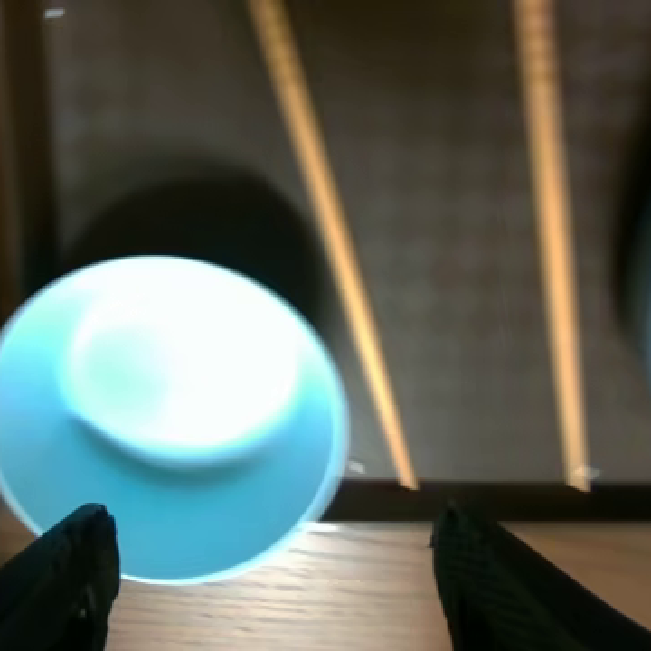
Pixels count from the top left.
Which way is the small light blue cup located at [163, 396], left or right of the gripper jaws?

left

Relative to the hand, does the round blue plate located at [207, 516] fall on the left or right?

left

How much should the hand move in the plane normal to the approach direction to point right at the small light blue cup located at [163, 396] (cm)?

left: 4 / down: 6

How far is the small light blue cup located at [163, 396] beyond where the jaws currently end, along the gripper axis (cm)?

13

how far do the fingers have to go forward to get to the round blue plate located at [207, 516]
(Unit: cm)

10

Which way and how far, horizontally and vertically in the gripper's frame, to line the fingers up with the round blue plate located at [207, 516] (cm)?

left: 2 / down: 10

